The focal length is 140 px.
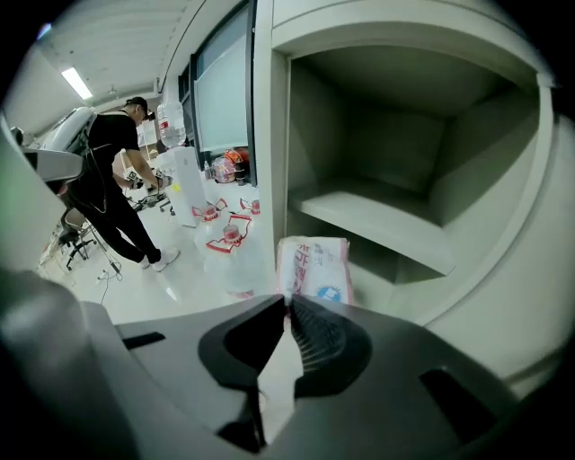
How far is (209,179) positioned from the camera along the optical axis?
1653 mm

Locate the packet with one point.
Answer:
[314, 269]

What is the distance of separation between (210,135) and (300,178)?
2171 mm

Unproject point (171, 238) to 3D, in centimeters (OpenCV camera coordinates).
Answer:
(-125.8, 11.5, 120.7)

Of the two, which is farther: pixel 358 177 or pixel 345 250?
pixel 358 177

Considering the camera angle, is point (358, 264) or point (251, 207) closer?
point (358, 264)

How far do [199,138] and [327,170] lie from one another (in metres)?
2.644

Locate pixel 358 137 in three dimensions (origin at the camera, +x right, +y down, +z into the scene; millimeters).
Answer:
(237, -302, 376)

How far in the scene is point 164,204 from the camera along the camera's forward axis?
184.2cm

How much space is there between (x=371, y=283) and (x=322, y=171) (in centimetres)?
32.7

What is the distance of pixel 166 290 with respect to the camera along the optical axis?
76.4 centimetres

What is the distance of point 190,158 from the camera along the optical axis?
3.576 ft

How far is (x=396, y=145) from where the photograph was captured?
1.027 ft

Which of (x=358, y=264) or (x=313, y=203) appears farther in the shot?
(x=358, y=264)

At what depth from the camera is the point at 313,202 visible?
224 mm

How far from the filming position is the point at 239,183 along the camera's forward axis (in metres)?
1.358

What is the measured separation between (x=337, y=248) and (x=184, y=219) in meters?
1.710

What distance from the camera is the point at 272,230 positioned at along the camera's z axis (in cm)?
22.1
